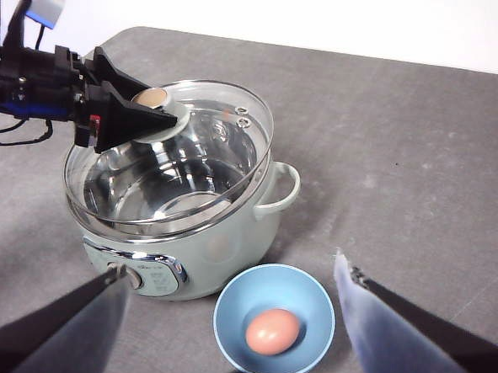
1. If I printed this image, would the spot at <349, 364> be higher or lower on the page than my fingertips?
The spot at <349, 364> is lower in the image.
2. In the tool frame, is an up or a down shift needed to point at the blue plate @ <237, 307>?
It's down.
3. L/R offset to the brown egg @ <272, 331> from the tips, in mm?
About 38 millimeters right.
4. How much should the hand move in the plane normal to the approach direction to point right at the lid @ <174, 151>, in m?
Shift 0.082 meters left and 0.053 meters down.
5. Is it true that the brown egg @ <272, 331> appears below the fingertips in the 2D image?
Yes.
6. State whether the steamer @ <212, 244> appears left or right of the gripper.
Left.
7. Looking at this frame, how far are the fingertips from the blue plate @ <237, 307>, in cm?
Roughly 29.9 centimeters.
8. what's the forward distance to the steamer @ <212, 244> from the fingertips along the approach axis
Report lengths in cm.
22.3 centimeters ahead.
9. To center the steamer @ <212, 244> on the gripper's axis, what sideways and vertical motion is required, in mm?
Shift 22 millimeters left and 106 millimeters down.
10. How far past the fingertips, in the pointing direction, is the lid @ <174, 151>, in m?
Roughly 0.392 meters ahead of the tips.
